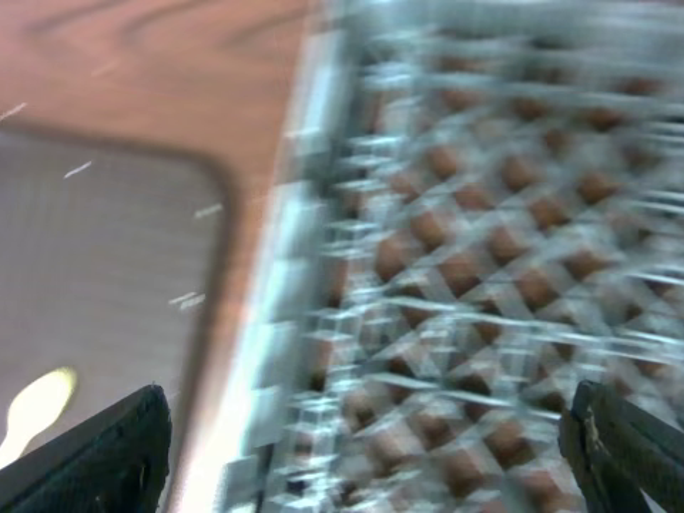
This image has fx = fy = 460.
The offset in depth of the grey rack at <552, 214> relative to point <614, 468> is 254 millimetres.
The offset in depth of point <204, 23> relative to point <583, 203> is 85 millimetres.
The offset in depth of point <242, 101> relative to point <664, 264> is 88 millimetres.
Point <572, 384> sits 304 millimetres from the camera.
From the lens, point <318, 257> is about 319 millimetres away.
Measured in 3D, the distance from point <204, 23> to the grey rack at <552, 214> is 330 millimetres.
